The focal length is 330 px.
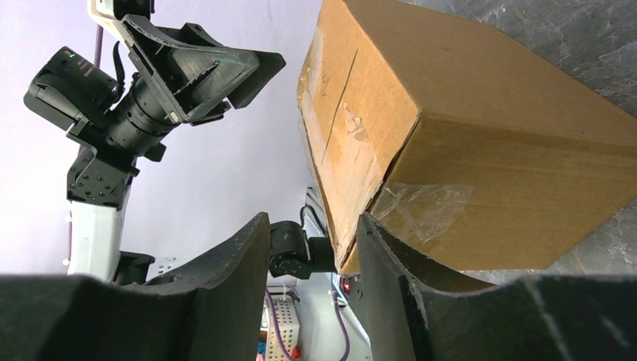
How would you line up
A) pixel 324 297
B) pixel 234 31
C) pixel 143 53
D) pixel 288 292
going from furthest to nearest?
pixel 288 292
pixel 234 31
pixel 324 297
pixel 143 53

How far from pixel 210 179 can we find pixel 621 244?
0.752 meters

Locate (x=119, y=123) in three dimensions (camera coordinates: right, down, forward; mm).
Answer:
(-205, -60, 334)

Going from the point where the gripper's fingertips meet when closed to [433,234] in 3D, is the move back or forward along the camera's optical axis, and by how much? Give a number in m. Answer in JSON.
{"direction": "forward", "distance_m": 0.033}

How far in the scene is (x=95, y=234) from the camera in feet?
1.360

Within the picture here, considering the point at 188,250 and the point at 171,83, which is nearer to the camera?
the point at 171,83

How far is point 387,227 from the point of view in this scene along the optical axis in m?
0.171

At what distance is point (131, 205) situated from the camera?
2.506ft

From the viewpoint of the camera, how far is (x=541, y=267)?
0.746 feet

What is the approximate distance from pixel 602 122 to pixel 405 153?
120 millimetres

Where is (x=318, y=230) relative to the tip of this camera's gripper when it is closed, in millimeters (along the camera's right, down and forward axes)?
(4, 92, 573)

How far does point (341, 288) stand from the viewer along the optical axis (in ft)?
1.957

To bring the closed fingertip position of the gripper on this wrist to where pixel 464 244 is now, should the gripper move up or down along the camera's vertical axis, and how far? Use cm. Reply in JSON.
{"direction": "down", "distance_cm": 2.1}

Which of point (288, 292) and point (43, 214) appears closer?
point (43, 214)

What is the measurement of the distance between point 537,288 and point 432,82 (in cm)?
13.1

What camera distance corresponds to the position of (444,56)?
18.3 cm

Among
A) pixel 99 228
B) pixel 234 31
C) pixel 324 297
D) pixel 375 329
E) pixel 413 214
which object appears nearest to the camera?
pixel 375 329

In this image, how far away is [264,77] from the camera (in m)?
0.316

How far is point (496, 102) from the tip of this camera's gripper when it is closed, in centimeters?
10.1

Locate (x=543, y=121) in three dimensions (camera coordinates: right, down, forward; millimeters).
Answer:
(104, -28, 148)

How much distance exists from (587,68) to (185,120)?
1.001ft

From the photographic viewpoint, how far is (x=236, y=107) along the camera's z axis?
341mm

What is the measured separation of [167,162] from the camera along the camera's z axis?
76.3 centimetres

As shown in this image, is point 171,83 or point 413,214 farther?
point 171,83

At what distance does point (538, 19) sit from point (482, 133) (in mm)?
192

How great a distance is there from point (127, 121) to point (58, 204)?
0.563m

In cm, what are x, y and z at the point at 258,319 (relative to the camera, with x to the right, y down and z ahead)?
(-1.9, 4.5, 10.6)
